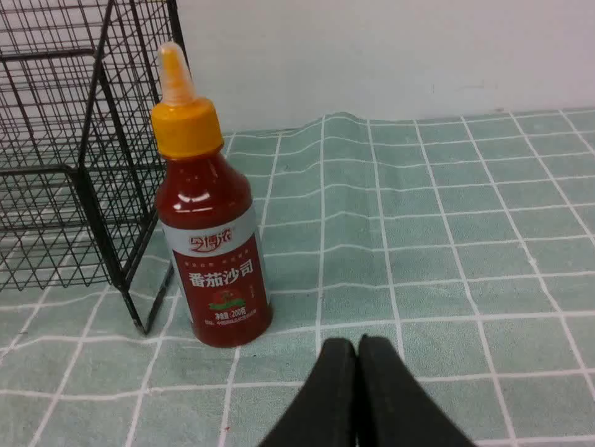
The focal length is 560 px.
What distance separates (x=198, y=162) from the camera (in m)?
0.286

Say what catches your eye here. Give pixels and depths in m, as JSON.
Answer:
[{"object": "sauce bottle", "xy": [209, 211], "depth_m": 0.291}]

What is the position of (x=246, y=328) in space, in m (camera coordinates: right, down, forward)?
(-0.030, 0.062, 0.336)

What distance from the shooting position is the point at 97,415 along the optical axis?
1.017 feet

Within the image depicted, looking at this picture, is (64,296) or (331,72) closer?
(64,296)

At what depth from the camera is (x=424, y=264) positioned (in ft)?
1.268

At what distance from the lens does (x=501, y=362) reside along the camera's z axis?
306mm

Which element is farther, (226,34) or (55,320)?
(226,34)

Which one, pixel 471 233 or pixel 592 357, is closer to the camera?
pixel 592 357

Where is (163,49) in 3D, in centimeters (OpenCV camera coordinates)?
(-6.2, -8.1, 27.0)

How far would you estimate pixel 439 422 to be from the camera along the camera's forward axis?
80 mm

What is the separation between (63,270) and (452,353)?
28.6 cm

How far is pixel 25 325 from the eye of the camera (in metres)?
0.378

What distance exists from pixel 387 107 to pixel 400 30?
80mm

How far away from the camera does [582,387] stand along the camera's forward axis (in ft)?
0.940

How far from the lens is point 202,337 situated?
0.344 m

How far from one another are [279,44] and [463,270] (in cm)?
29.8

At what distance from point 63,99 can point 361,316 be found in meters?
0.398
